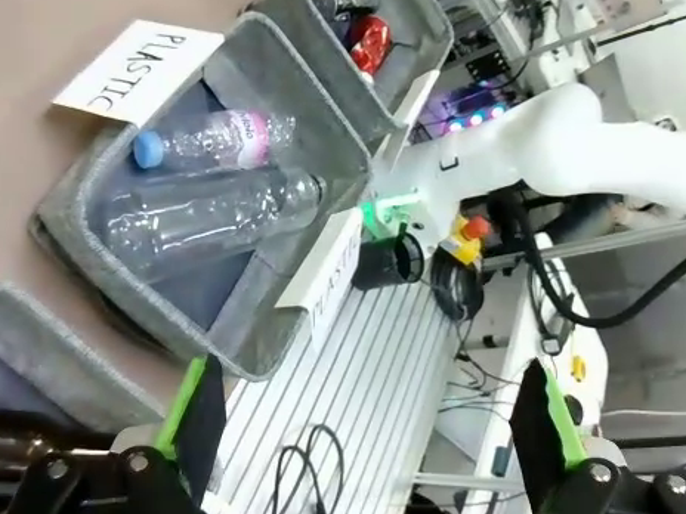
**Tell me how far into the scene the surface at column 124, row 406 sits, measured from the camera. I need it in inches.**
I'd say 14.6 inches.

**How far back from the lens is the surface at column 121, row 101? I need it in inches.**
I'd estimate 14.9 inches.

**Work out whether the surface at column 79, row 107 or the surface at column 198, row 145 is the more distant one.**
The surface at column 198, row 145 is the more distant one.

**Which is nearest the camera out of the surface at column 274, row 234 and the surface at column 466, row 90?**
the surface at column 274, row 234

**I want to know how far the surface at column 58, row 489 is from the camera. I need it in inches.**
Maybe 3.3 inches.

